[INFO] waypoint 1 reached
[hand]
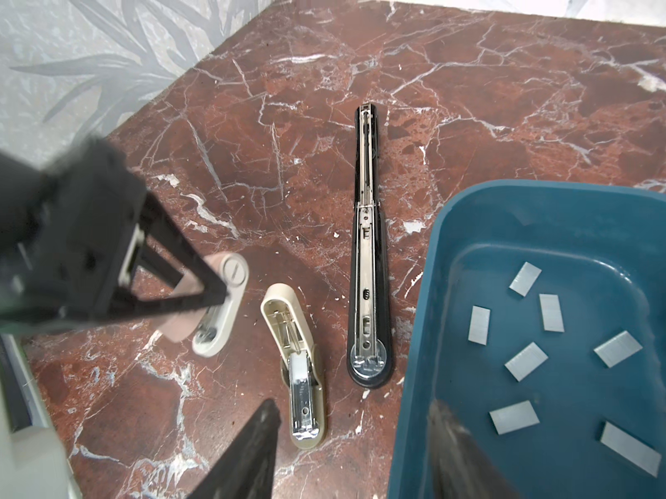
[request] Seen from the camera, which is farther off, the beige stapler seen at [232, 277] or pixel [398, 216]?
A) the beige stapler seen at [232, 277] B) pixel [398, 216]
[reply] B)
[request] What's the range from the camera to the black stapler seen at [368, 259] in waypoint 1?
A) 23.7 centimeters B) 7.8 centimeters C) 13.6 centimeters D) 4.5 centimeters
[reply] A)
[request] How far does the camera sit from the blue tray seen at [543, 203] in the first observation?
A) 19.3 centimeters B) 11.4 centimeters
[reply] A)
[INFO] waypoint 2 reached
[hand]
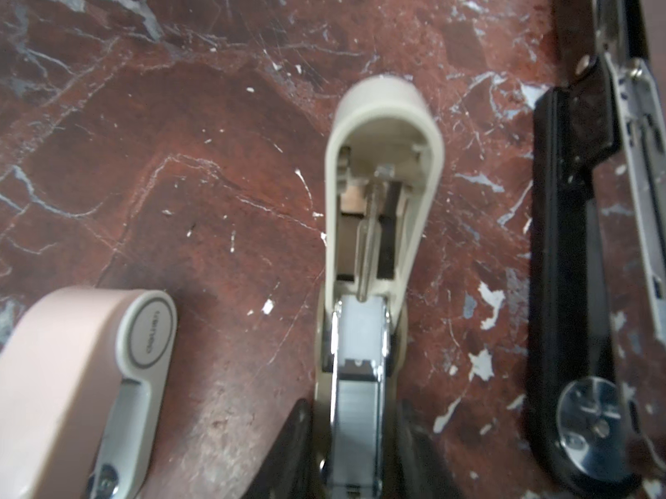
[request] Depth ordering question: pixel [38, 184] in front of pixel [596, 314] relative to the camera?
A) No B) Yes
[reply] A)
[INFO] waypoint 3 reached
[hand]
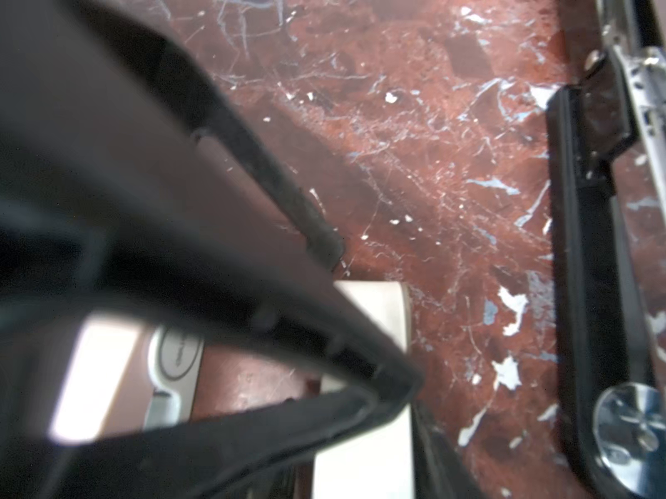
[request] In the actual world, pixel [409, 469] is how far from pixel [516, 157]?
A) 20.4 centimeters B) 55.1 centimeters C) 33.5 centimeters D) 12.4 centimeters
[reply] D)
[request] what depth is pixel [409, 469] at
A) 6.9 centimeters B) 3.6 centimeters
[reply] A)
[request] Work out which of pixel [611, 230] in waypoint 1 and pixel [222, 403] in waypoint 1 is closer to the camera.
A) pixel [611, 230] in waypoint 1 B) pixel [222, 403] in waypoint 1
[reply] A)
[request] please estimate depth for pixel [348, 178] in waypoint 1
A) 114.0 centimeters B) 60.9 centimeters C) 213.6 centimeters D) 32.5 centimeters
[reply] D)
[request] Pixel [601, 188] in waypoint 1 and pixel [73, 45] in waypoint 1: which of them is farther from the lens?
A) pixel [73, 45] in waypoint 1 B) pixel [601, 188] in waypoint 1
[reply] A)
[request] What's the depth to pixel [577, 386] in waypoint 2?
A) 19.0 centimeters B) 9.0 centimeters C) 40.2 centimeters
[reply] B)
